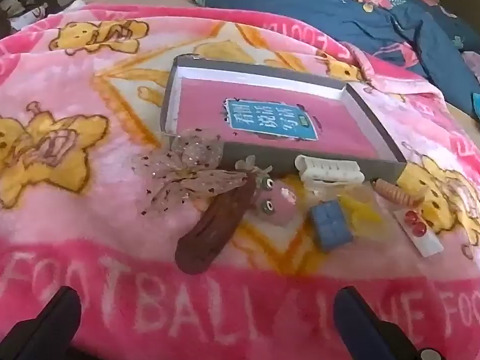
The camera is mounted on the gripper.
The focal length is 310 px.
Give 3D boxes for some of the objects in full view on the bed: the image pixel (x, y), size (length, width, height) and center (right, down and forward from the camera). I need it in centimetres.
- brown eggplant toy: [196, 250], [9.9, 3.2, 1.7], [-1.9, 3.8, 26.7] cm
- blue block: [332, 230], [4.2, 2.9, 2.3], [8.5, 4.4, 28.5] cm
- pink toy with eyes: [274, 202], [3.6, 3.6, 3.0], [3.2, 2.0, 29.1] cm

